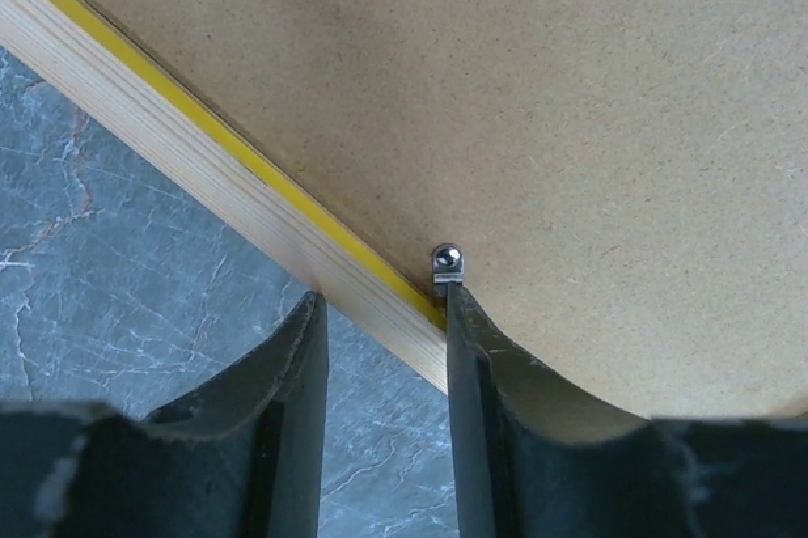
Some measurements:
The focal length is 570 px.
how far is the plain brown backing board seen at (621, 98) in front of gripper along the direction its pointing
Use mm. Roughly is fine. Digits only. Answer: 25
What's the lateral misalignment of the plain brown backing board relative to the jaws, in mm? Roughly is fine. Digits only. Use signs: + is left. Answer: -54
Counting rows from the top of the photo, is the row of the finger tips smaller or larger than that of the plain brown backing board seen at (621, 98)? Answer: larger
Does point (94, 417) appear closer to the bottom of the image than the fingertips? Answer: yes
